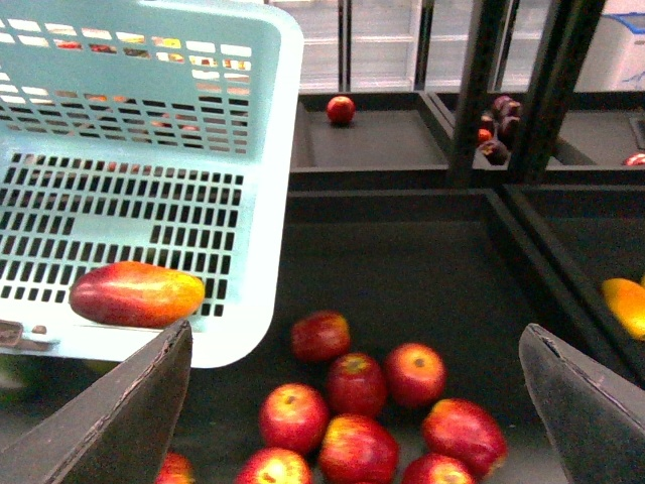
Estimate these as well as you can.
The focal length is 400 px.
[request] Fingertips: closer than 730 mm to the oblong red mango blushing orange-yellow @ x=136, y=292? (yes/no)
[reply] Yes
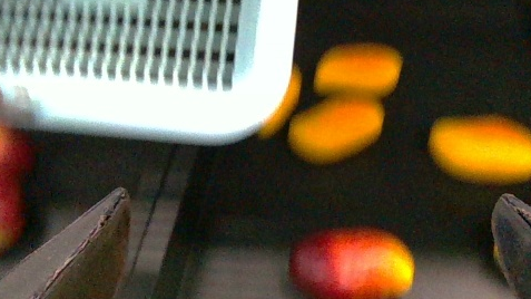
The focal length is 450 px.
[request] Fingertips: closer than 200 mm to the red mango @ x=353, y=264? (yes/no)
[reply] No
